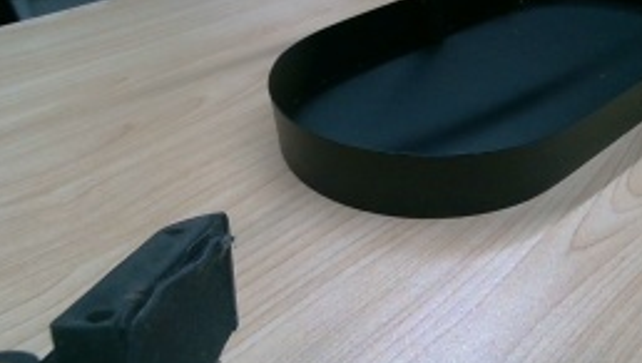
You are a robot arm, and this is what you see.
The camera sees the tray at x=459, y=170 at a depth of 202 millimetres.
Relative to the spot at x=279, y=247, the spot at x=31, y=125 is further back by 109 millimetres.
In this image, the depth of the spot at x=33, y=220 is roughly 247 millimetres.
As for the spot at x=362, y=185 and the spot at x=459, y=100, the farther away is the spot at x=459, y=100.
The distance from the spot at x=33, y=220 to the tray at x=459, y=170 is 181 millimetres.
The camera is separated from the spot at x=55, y=277 by 215 millimetres.
The distance separating the spot at x=459, y=100 and the spot at x=31, y=125 is roughly 236 millimetres.
